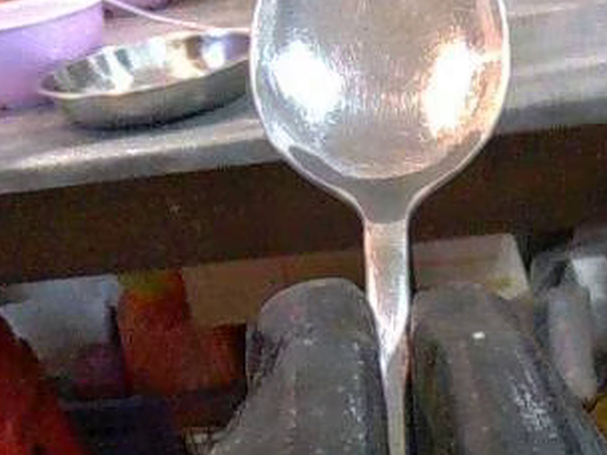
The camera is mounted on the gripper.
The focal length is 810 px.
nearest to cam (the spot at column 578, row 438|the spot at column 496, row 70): The spot at column 578, row 438.
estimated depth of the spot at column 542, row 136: 0.475m.
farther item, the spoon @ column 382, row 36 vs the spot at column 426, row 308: The spoon @ column 382, row 36.
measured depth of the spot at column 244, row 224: 0.528m.
